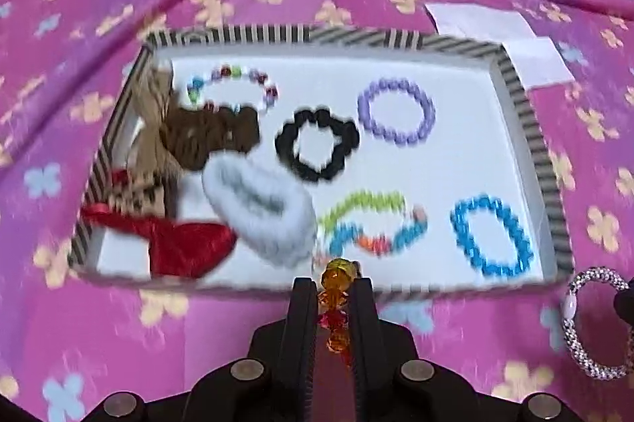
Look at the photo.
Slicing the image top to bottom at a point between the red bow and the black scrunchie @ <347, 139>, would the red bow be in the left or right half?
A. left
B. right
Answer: A. left
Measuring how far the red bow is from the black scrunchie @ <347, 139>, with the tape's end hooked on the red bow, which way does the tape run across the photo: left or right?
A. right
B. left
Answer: A. right
